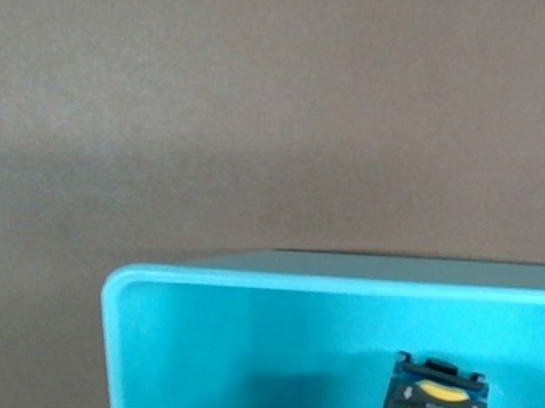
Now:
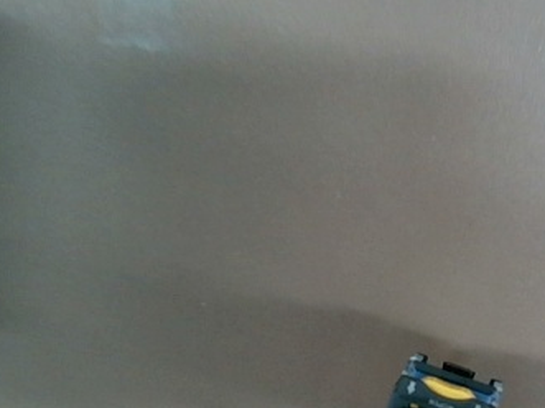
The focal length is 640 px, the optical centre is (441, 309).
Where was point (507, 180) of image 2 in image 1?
out of view
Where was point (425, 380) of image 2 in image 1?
moved
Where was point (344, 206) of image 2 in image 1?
out of view
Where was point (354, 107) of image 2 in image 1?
out of view
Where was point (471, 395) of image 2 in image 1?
moved
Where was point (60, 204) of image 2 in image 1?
out of view
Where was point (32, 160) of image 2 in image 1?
out of view
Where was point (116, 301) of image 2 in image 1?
out of view
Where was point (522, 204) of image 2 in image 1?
out of view
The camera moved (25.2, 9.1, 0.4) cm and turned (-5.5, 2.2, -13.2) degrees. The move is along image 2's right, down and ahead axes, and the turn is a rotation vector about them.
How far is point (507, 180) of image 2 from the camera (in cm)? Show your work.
In image 1: out of view, so can't triangulate
Depth by eye ≈ 21.0 cm
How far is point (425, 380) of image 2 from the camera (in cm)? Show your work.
In image 1: it moved, so can't triangulate
Depth by eye ≈ 17.8 cm
